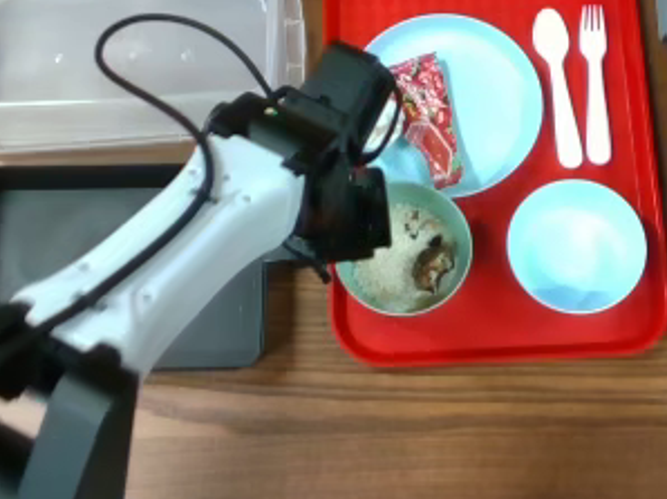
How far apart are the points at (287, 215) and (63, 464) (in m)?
0.20
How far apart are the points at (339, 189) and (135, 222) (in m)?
0.16
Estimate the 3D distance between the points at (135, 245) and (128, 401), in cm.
9.4
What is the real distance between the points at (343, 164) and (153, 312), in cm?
18.6
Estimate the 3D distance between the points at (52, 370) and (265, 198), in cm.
14.8
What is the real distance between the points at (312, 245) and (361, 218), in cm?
4.5
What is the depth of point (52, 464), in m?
0.43
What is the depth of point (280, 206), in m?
0.57
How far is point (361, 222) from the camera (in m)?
0.77
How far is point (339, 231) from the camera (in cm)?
74.3
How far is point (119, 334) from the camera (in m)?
0.45
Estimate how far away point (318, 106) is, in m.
0.67
